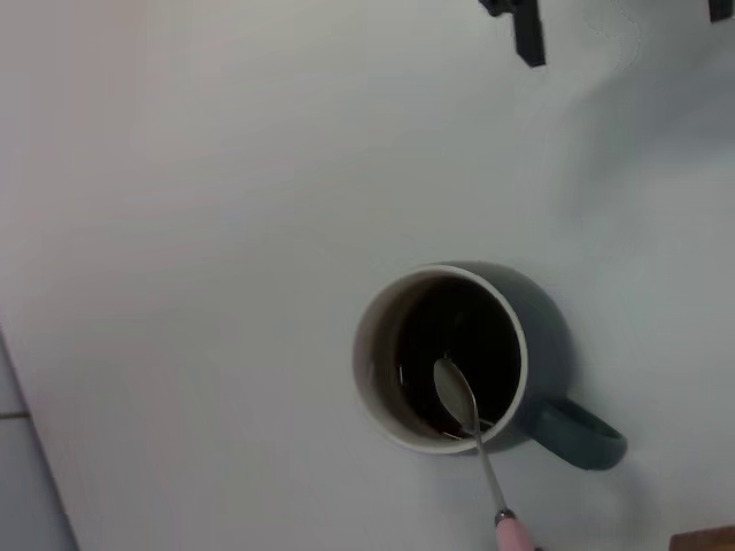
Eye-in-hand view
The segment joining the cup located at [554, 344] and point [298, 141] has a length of 0.197 m.
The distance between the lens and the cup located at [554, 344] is 0.324 m.
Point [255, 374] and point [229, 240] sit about 0.086 m from each other.
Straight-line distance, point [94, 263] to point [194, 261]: 0.085 m.
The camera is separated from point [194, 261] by 0.452 m.
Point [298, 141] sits 0.424 m from the camera.
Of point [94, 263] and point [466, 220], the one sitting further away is point [94, 263].
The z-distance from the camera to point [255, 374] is 0.425 m.
